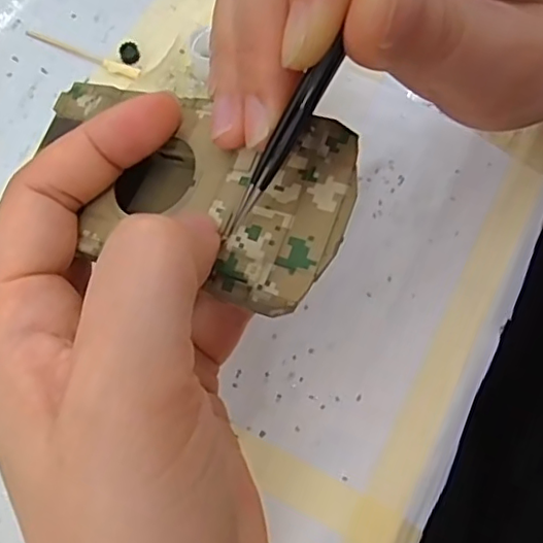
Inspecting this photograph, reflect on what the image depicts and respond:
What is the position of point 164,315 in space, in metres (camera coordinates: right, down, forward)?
(-0.020, 0.008, 0.110)

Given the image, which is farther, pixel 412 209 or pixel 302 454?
pixel 412 209

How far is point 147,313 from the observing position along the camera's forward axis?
0.108 meters

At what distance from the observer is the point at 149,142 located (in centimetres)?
15.4

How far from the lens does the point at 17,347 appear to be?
0.433 feet

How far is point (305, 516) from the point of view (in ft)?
0.700

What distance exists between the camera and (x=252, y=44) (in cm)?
12.9

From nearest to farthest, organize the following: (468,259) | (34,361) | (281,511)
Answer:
1. (34,361)
2. (281,511)
3. (468,259)

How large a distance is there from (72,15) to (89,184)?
16.0cm

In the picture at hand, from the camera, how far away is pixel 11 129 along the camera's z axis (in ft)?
0.832

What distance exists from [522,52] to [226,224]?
0.078 metres

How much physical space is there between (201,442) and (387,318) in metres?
0.140

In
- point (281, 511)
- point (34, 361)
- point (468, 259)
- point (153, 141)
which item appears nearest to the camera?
point (34, 361)

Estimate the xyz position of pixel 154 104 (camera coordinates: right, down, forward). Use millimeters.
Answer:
(-30, -43, 152)

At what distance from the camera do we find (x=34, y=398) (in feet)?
0.402

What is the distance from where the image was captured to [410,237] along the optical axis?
25.1cm

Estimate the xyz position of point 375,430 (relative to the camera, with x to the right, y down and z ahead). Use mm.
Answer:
(37, 57, 228)

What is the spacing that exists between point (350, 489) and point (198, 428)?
122 mm

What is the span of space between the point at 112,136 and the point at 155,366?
2.78 inches

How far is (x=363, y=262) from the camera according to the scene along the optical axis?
0.804 ft

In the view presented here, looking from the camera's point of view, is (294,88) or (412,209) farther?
(412,209)

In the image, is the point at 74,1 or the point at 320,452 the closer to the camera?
the point at 320,452
